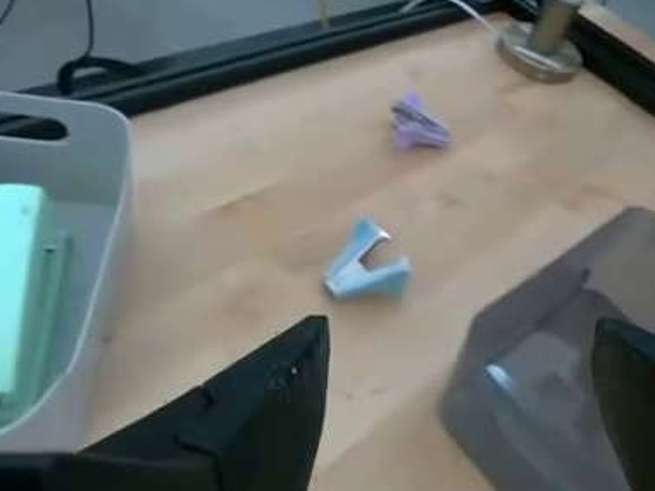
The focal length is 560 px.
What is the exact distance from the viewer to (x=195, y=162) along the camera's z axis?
43.3 centimetres

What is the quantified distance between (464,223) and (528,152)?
12.6cm

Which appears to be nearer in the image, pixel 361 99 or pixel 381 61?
pixel 361 99

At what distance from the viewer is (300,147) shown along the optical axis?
461 mm

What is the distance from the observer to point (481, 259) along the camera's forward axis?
16.22 inches

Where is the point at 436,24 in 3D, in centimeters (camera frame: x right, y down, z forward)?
(12.5, -25.2, 62.0)

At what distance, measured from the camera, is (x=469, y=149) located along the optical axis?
0.493 m

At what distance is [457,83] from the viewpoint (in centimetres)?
55.7

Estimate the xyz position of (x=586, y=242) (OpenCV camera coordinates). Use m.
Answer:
(0.161, -0.002, 0.329)

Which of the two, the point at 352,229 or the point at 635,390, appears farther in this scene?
the point at 352,229

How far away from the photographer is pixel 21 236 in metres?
0.307

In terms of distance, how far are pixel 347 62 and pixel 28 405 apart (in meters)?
0.396

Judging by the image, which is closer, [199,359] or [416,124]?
[199,359]

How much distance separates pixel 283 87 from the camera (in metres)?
0.507

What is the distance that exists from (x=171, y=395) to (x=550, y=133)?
1.368 feet

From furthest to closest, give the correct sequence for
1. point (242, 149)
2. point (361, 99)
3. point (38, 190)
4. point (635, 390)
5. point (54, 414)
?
1. point (361, 99)
2. point (242, 149)
3. point (38, 190)
4. point (54, 414)
5. point (635, 390)

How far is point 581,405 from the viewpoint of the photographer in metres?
0.344

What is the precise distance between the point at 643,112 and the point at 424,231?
0.351 m

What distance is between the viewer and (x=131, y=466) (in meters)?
0.047

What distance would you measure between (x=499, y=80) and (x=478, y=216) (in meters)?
0.212

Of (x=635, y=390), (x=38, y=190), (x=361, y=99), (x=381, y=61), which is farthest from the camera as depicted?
(x=381, y=61)

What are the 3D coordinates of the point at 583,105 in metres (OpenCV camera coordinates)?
(0.277, -0.152, 0.570)

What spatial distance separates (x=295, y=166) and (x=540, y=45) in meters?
0.338
